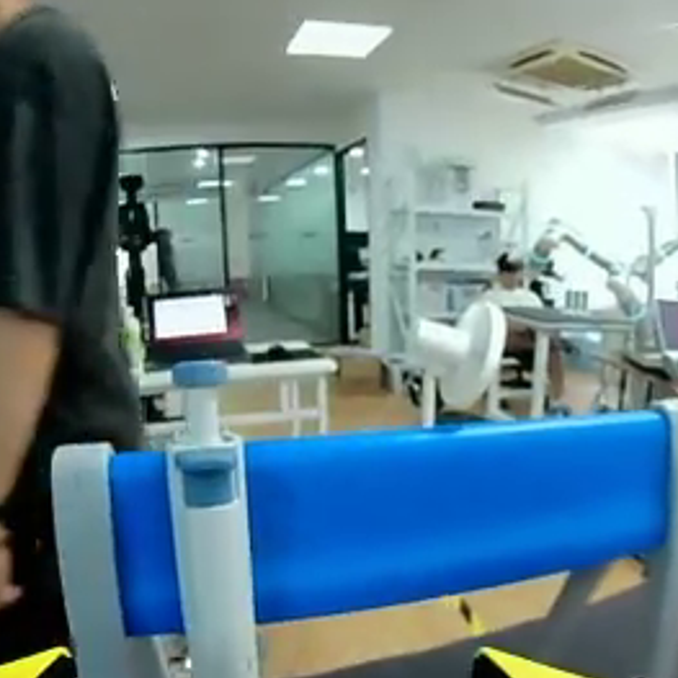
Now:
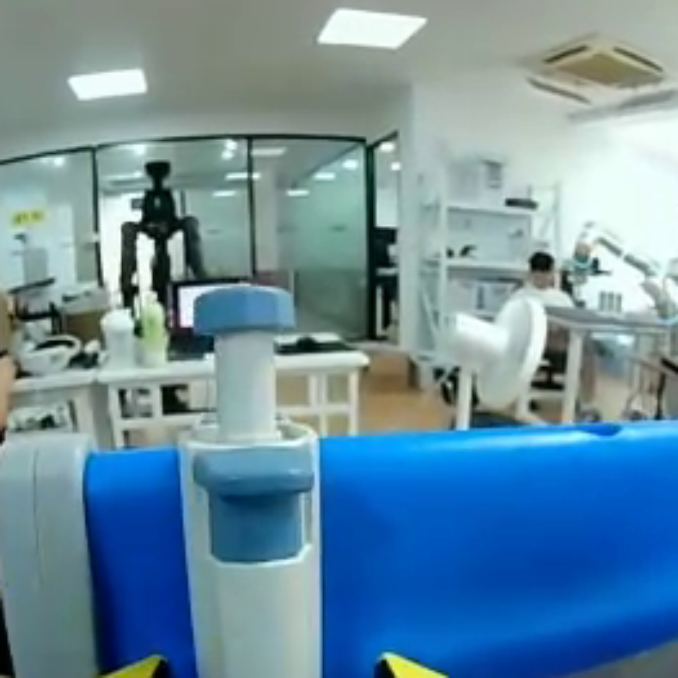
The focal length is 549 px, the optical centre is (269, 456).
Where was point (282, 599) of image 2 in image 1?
[221, 527]
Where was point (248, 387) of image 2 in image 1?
[201, 415]
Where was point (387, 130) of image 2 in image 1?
[356, 136]
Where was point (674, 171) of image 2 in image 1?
[641, 168]
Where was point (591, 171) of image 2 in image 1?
[559, 170]
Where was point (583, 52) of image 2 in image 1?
[548, 56]
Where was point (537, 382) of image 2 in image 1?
[506, 381]
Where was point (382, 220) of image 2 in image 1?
[353, 225]
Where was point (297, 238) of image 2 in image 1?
[269, 245]
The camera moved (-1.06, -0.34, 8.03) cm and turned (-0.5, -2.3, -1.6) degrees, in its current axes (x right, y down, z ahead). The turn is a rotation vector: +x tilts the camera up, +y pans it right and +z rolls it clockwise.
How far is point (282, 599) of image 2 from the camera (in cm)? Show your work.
Same point in image 1: (221, 527)
Lens distortion: small
Without the rotation = (221, 527) rotated by (0.5, 2.3, 1.6) degrees = (241, 521)
Disparity in y = 521 − 599 = -78 px
Pixels from centre = 521 − 456 = 65 px
Depth = (focal length × move down − pixels from centre × move ahead) / disparity = (549 × (-0.34) − 65 × 8.03) / (-78) = (-186.66 − 521.95) / (-78) = -708.61 / (-78) = 9.1 cm
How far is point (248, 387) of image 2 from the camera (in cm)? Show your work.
Same point in image 1: (201, 415)
Lens distortion: small
Without the rotation = (201, 415) rotated by (0.5, 2.3, 1.6) degrees = (224, 409)
Disparity in x = 224 − 248 = -24 px
Pixels from centre = 224 − 269 = -45 px
Depth = (focal length × move right − pixels from centre × move ahead) / disparity = (549 × (-1.06) − (-45) × 8.03) / (-24) = (-581.94 − (-361.35)) / (-24) = -220.59 / (-24) = 9.2 cm
